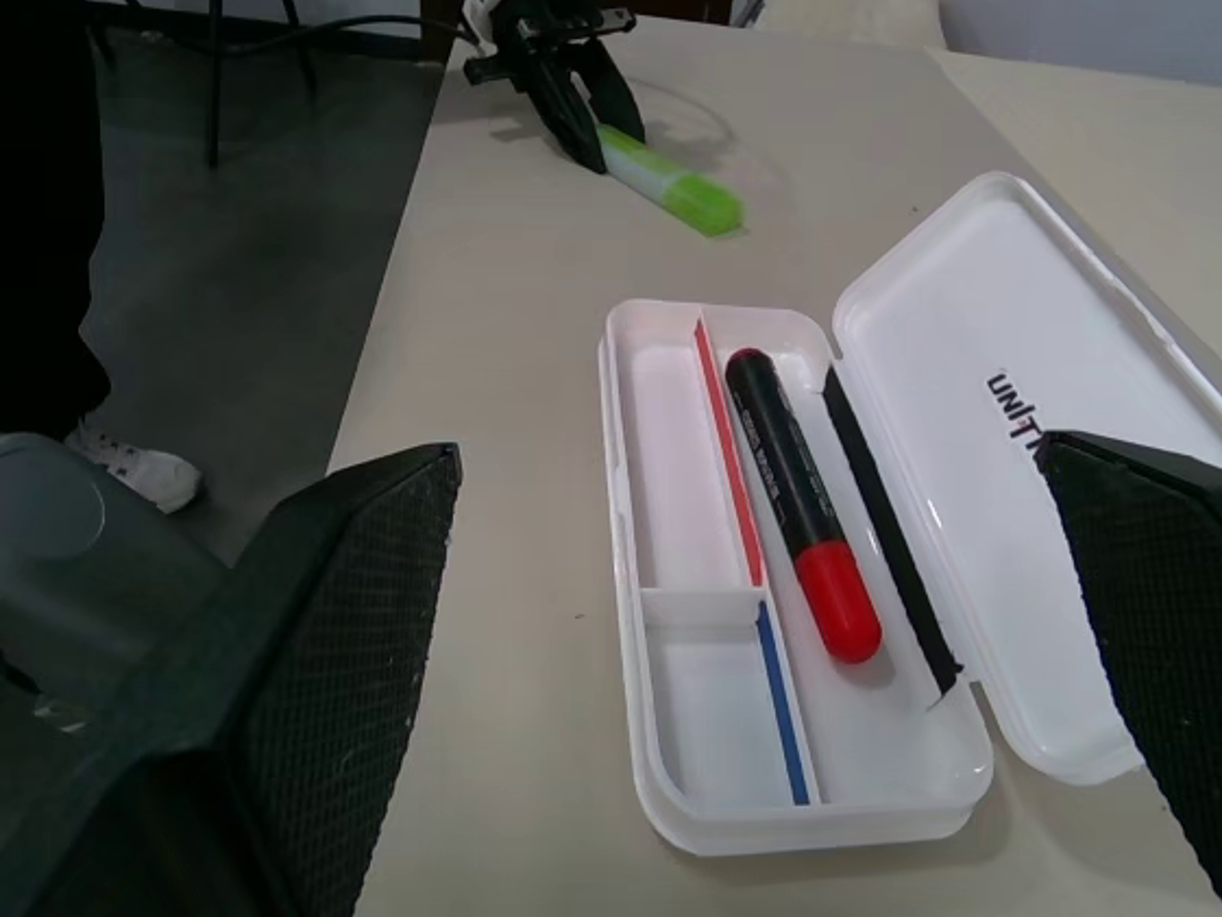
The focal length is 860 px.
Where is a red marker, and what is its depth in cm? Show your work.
Position in the image: (824, 567)
Edge pixels: (775, 516), (826, 496)
Apparent size = √((826 − 775)² + (516 − 496)²) = 55 px
True size ≈ 1.6 cm
Depth = focal length × true size / apparent size = 860 × 1.6 / 55 = 25.0 cm
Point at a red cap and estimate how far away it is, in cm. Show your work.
Position in the image: (844, 613)
Edge pixels: (816, 544), (863, 662)
Apparent size = √((863 − 816)² + (662 − 544)²) = 127 px
True size ≈ 3.4 cm
Depth = focal length × true size / apparent size = 860 × 3.4 / 127 = 23.0 cm
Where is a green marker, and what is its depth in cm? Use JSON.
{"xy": [689, 197], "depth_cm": 42.2}
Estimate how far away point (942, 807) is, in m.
0.20
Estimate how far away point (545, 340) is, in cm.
33.5
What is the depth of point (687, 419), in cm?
31.9
